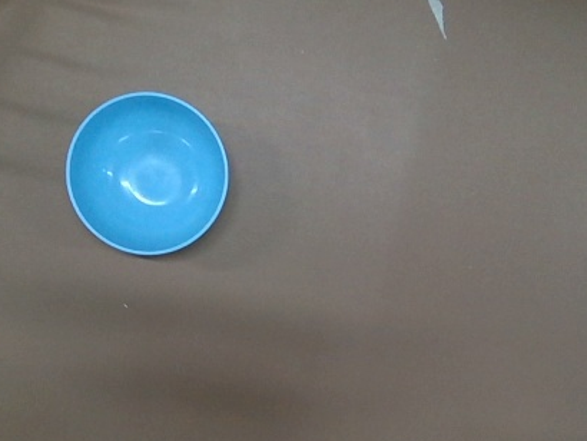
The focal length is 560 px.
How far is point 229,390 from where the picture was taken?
524mm

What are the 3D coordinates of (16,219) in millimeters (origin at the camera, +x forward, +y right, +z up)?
(499, -257, 1)

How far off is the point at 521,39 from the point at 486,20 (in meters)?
0.038

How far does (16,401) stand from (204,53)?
373 mm

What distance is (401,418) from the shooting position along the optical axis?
1.773 ft

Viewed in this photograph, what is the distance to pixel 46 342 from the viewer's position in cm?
50.5

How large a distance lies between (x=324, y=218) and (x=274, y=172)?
64mm

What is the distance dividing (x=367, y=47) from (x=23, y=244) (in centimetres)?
36.6

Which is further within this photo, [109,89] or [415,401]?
[415,401]

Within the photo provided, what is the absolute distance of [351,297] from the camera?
53.1 centimetres

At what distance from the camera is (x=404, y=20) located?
0.526 metres

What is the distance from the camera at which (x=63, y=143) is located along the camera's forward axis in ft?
1.643

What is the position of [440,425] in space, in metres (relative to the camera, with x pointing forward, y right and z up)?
(0.544, 0.145, -0.204)

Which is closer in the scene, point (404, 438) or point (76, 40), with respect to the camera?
point (76, 40)

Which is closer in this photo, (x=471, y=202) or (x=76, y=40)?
(x=76, y=40)

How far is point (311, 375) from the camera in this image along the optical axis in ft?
1.740

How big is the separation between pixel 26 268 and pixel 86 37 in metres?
0.218

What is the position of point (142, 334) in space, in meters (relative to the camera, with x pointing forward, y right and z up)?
(0.514, -0.144, -0.108)

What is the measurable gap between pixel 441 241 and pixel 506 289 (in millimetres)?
81

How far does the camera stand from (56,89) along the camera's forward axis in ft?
1.635

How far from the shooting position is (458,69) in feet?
1.748
